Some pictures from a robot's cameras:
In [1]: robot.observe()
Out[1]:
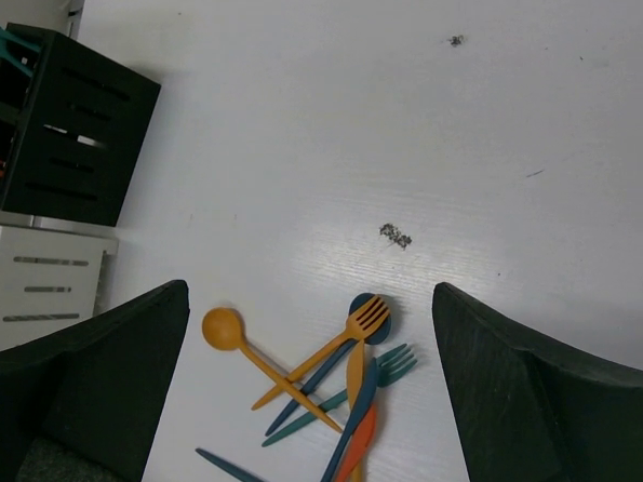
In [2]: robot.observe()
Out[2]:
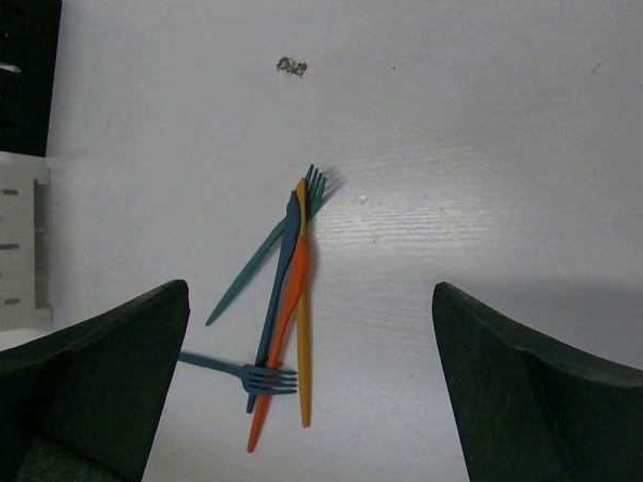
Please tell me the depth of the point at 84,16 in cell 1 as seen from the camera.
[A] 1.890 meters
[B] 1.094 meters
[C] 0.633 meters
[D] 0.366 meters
[C]
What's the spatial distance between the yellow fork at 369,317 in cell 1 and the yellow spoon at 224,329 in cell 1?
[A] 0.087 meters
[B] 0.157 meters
[B]
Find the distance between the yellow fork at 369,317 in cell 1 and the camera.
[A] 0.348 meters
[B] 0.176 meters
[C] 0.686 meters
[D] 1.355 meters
[A]
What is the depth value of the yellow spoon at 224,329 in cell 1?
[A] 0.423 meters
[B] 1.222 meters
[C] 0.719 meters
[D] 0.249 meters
[A]
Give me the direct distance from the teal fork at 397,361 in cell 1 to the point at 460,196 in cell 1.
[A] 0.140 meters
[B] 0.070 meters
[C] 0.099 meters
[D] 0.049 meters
[A]
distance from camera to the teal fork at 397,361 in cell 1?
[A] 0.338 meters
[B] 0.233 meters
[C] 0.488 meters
[A]
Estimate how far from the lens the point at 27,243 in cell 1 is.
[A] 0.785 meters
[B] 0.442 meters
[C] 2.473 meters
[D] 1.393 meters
[B]
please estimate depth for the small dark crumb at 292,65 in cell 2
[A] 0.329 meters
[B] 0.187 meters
[A]
